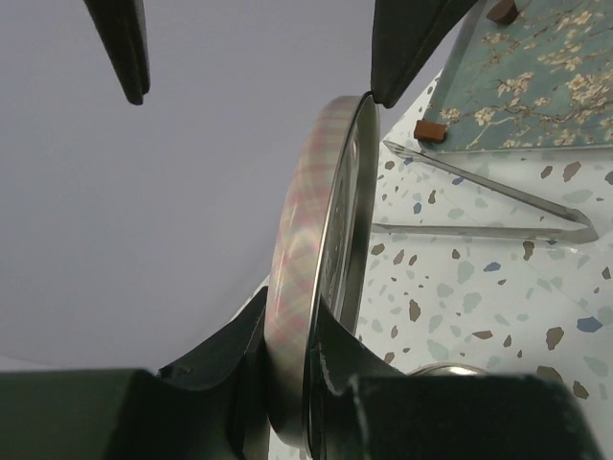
> How far does the round tin lid at (315, 277) lie from the point of view of this shot? Give it in mm.
87
> Do you think pixel (10, 298) or the floral tray at (537, 85) is closer to the camera?
floral tray at (537, 85)
> Which would the camera see as farther away: pixel (579, 207) or pixel (66, 101)?
pixel (66, 101)
> If you stretched a string from the round tin lid at (315, 277) straight to pixel (579, 207), how long would it be? Give it in mm.
329
